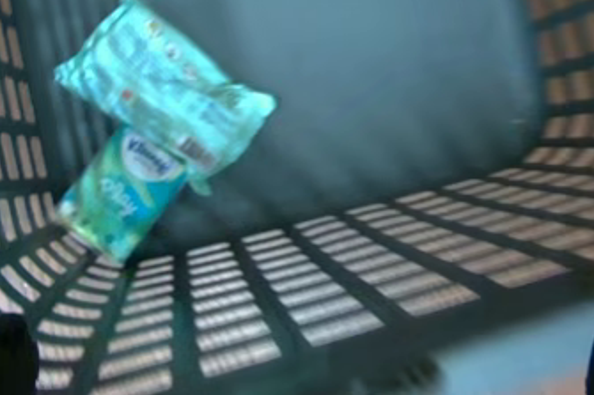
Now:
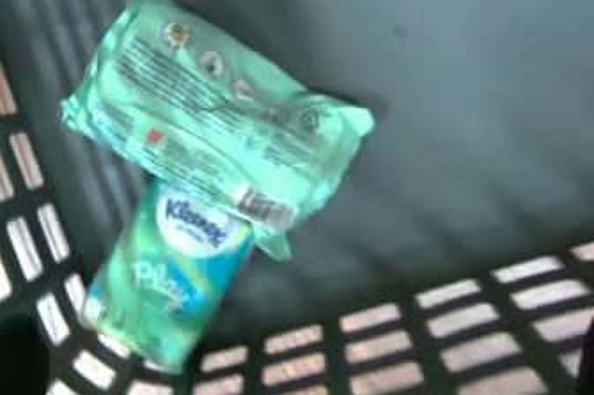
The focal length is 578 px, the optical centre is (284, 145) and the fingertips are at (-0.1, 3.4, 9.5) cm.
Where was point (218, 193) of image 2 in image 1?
[166, 138]
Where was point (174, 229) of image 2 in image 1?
[132, 159]
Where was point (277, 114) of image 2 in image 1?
[212, 91]
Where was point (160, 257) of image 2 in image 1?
[120, 178]
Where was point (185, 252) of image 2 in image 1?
[138, 176]
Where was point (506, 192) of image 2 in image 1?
[353, 164]
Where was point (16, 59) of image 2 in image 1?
[25, 35]
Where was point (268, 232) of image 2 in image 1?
[198, 171]
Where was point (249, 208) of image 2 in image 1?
[186, 151]
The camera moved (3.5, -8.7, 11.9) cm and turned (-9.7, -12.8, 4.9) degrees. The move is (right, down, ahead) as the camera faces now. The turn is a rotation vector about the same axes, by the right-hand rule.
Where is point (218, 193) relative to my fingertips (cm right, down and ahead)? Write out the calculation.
In image 1: (166, 138)
Lens distortion: small
Without the rotation = (166, 138) rotated by (9.7, 12.8, -4.9) degrees = (292, 44)
Shift in y = 44 − 193 = -149 px
Pixels from centre = 44 − 145 = -101 px
Depth = (focal length × move down − pixels from centre × move ahead) ÷ shift = (578 × (-8.7) − (-101) × 11.9) ÷ (-149) = (-5028.6 − (-1201.9)) ÷ (-149) = -3826.7 ÷ (-149) = 25.7 cm
Right of the camera = (x − centre x) × depth ÷ focal length = (218 − 284) × 25.7 ÷ 578 = -2.9 cm
Down from the camera = (y − centre y) × depth ÷ focal length = (193 − 145) × 25.7 ÷ 578 = 2.1 cm
From the fingertips = (right, down, depth) − fingertips = (-2.9, 2.1, 25.7) − (-0.1, 3.4, 9.5) = (-2.8, -1.3, 16.2) cm
Between the fingers? no
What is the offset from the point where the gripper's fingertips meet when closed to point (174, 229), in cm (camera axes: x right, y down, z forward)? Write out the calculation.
In image 1: (132, 159)
Lens distortion: small
Without the rotation = (132, 159) rotated by (9.7, 12.8, -4.9) degrees = (261, 69)
Shift in y = 69 − 229 = -160 px
Pixels from centre = 69 − 145 = -76 px
Depth = (focal length × move down − pixels from centre × move ahead) ÷ shift = (578 × (-8.7) − (-76) × 11.9) ÷ (-160) = (-5028.6 − (-904.4)) ÷ (-160) = -4124.2 ÷ (-160) = 25.8 cm
Right of the camera = (x − centre x) × depth ÷ focal length = (174 − 284) × 25.8 ÷ 578 = -4.9 cm
Down from the camera = (y − centre y) × depth ÷ focal length = (229 − 145) × 25.8 ÷ 578 = 3.7 cm
From the fingertips = (right, down, depth) − fingertips = (-4.9, 3.7, 25.8) − (-0.1, 3.4, 9.5) = (-4.8, 0.3, 16.3) cm
Between the fingers? no
